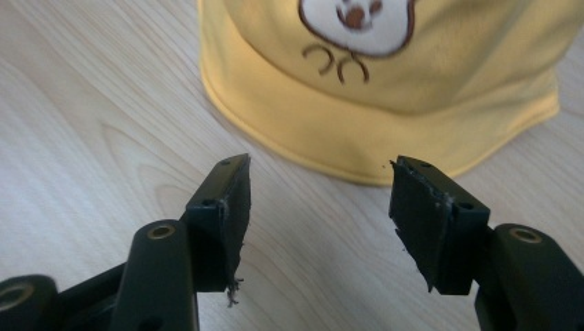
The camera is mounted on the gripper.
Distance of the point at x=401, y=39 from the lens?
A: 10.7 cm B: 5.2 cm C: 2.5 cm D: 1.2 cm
A
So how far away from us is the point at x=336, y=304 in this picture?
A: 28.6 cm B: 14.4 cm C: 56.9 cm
B
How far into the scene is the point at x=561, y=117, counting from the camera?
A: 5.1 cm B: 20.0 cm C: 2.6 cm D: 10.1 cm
B
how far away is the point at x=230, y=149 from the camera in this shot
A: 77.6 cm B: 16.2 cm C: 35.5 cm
B
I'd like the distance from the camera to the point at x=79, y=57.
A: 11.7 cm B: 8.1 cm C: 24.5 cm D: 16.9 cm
D
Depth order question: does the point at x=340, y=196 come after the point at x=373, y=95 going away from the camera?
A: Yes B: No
A
